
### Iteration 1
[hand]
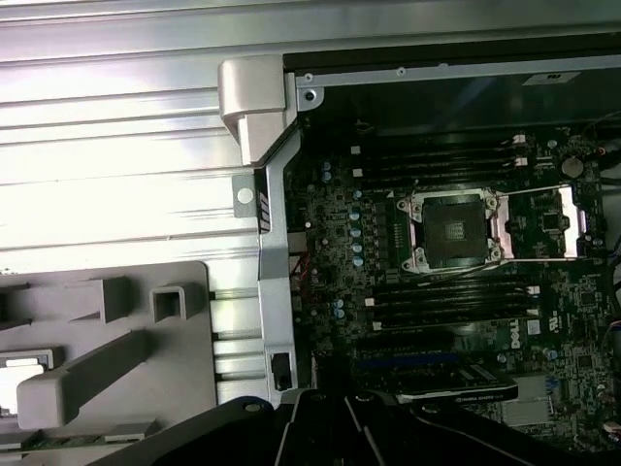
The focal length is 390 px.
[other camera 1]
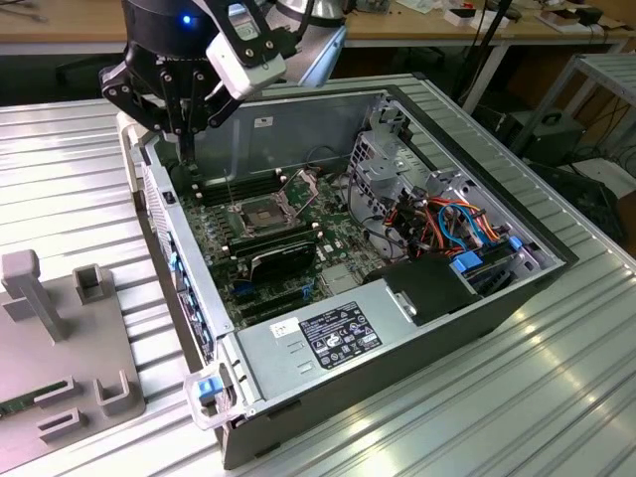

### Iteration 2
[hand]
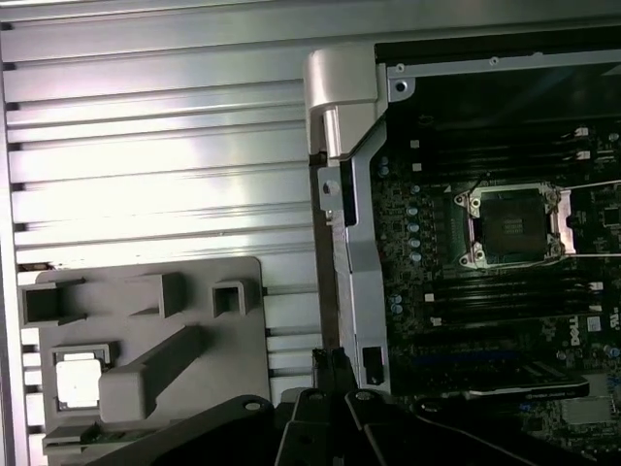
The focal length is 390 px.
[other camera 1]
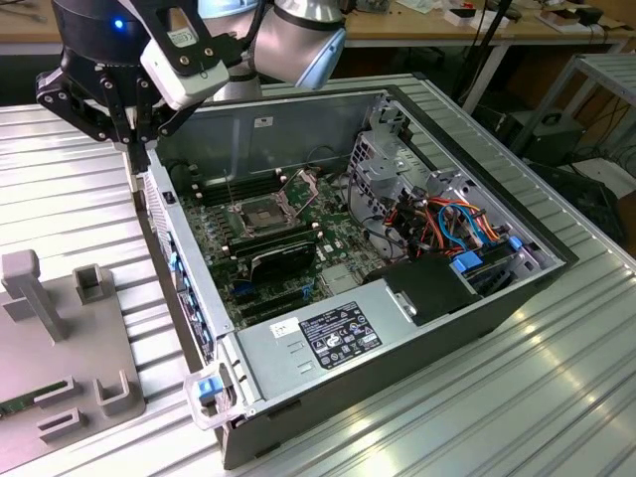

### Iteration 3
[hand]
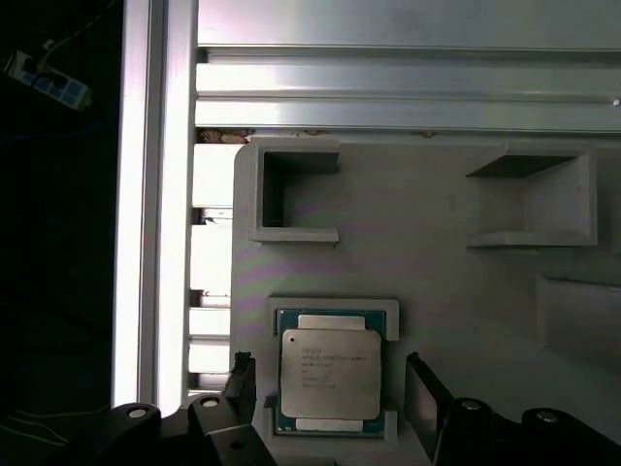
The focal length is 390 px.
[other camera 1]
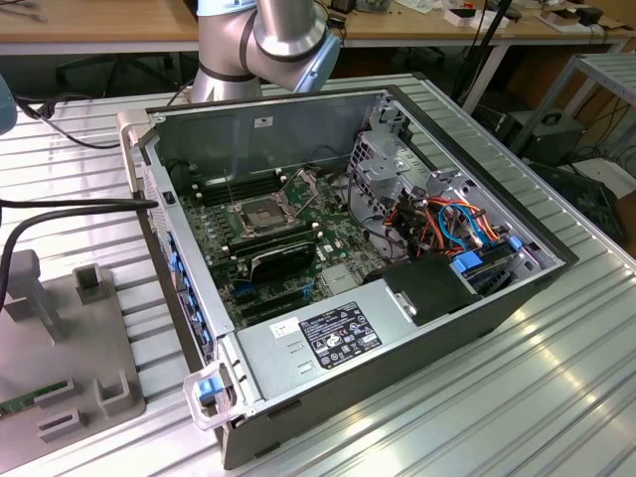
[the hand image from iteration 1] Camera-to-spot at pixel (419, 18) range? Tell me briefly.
Close to 37.0 cm.

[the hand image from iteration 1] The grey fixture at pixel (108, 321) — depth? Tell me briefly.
I'd estimate 33.0 cm.

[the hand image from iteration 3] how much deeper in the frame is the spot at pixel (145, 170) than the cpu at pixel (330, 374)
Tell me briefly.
The spot at pixel (145, 170) sits 2.6 cm further back.

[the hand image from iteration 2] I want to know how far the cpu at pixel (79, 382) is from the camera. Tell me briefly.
Looks like 35.2 cm.

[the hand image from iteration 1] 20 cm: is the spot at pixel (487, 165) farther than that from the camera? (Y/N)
Y.

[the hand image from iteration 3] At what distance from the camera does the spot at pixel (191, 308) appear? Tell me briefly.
Maybe 18.7 cm.

